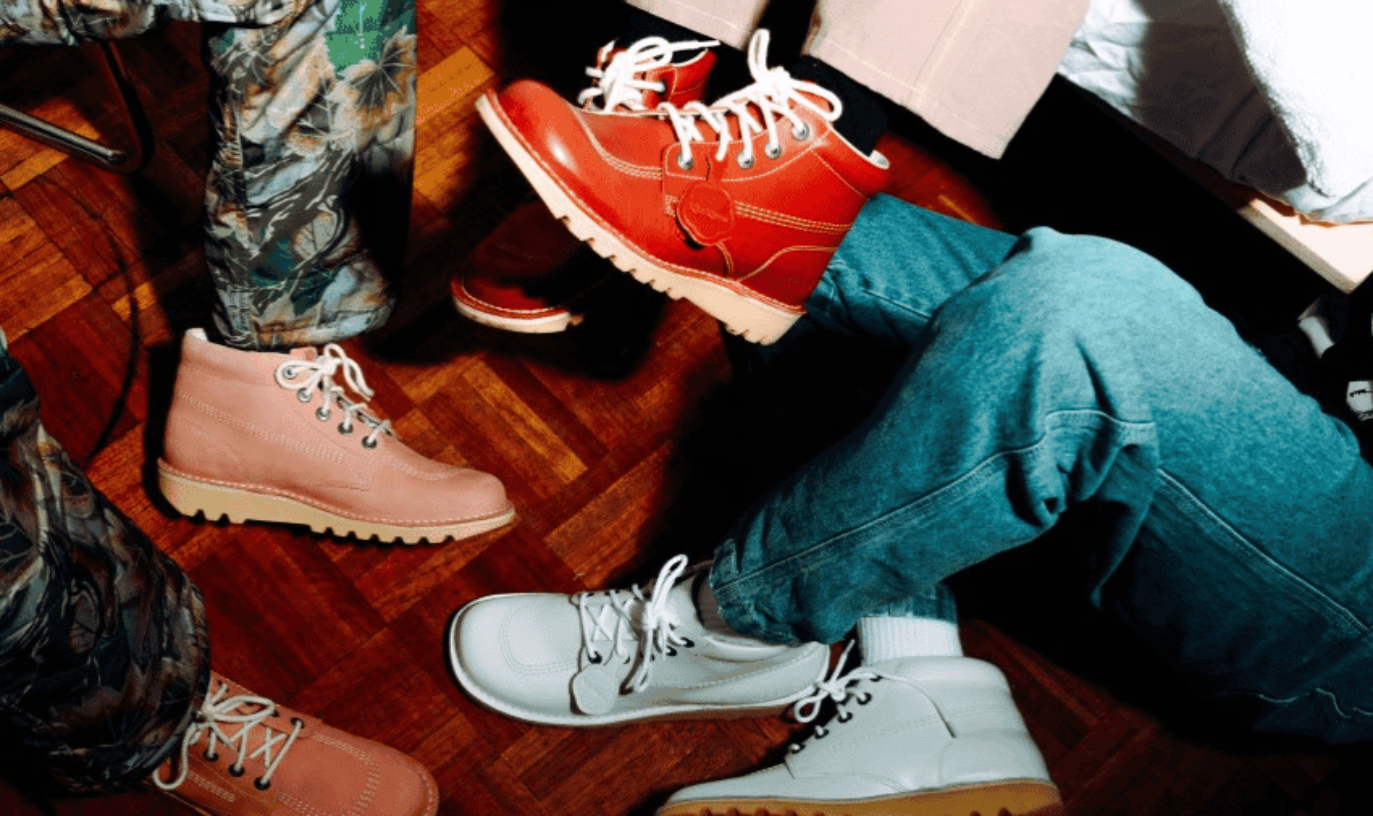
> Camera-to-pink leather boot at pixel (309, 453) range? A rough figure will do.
1.08m.
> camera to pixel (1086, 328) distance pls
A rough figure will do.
0.84m.
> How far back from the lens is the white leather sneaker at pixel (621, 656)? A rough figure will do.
1.06m.
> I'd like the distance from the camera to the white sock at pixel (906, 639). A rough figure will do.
1.09m.
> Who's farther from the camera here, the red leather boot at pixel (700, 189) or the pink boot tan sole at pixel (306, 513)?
The pink boot tan sole.
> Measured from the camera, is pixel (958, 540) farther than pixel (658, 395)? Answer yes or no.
No.
